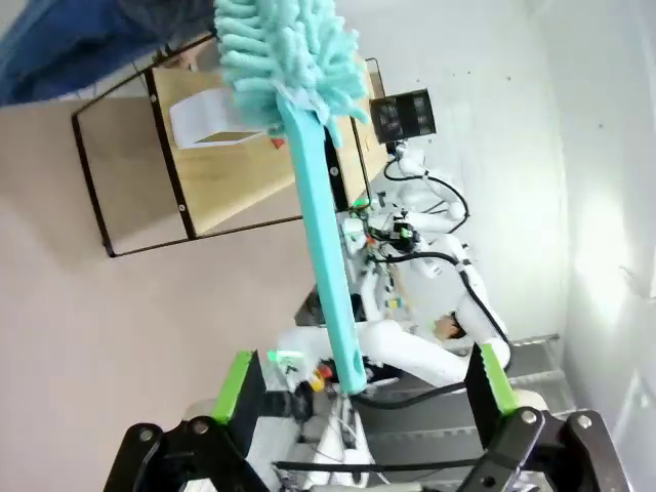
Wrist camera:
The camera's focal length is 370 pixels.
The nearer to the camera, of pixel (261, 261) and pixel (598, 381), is pixel (261, 261).
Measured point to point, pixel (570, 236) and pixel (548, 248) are 0.31 meters apart.
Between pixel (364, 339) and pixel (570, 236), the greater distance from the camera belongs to pixel (570, 236).
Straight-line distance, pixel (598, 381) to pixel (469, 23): 3.44 meters.
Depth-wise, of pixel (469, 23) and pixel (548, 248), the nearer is pixel (469, 23).
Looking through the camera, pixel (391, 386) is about 3.78 meters away.
